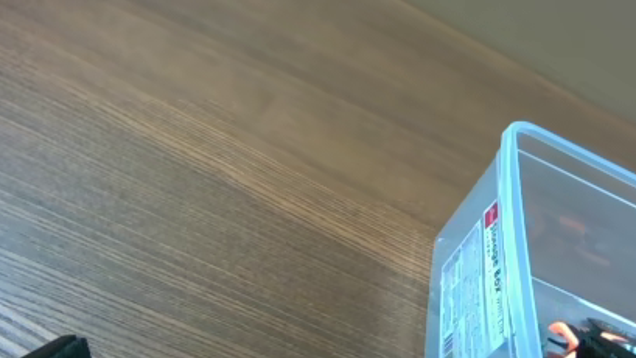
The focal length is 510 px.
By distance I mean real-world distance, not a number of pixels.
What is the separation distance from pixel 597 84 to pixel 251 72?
0.43m

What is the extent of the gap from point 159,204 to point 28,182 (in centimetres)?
6.3

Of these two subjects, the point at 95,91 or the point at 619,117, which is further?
the point at 619,117

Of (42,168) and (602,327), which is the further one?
(602,327)

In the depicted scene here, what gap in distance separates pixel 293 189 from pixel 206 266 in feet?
0.27

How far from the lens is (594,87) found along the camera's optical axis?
587mm

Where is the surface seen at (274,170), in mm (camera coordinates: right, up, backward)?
(-28, 5, -324)

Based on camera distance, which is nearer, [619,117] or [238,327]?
[238,327]

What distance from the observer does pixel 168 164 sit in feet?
0.97

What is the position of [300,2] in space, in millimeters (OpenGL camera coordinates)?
(-16, 170, -488)

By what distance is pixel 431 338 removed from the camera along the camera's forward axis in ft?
0.88

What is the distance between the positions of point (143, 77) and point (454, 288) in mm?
238

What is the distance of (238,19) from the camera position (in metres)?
0.43

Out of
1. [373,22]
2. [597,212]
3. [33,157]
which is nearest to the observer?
[33,157]

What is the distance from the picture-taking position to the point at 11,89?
0.29 metres

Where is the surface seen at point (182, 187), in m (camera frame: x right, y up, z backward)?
(-0.076, -0.005, -0.289)

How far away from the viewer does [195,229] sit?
273 millimetres

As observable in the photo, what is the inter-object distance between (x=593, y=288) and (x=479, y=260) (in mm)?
166

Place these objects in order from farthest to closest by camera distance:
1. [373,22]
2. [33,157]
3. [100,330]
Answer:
[373,22] > [33,157] > [100,330]

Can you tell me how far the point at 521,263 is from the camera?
0.20 meters

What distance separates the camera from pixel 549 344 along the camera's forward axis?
0.30 m

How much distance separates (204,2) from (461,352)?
13.47 inches

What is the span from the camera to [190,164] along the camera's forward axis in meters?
0.30
